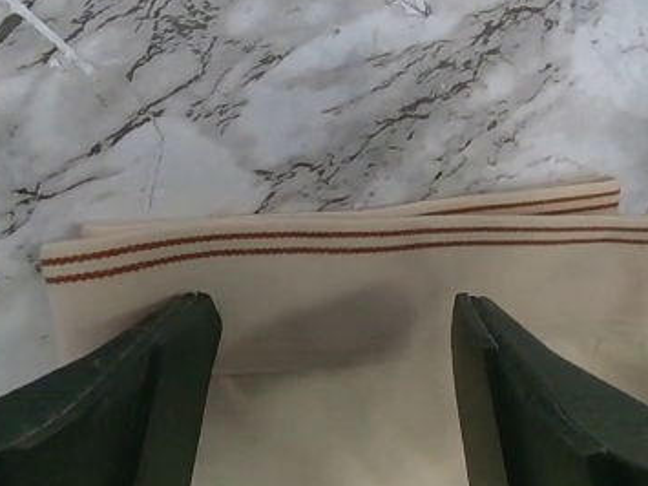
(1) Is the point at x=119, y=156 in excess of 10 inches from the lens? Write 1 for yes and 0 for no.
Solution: 0
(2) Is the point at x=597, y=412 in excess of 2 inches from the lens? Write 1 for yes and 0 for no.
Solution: 1
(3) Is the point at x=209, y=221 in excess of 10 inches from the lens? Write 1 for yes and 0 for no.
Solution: 0
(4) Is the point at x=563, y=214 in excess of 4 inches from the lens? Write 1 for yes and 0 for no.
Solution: 1
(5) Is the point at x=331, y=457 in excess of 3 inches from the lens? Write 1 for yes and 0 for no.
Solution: 1
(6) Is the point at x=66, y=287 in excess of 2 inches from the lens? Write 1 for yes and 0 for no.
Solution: 1
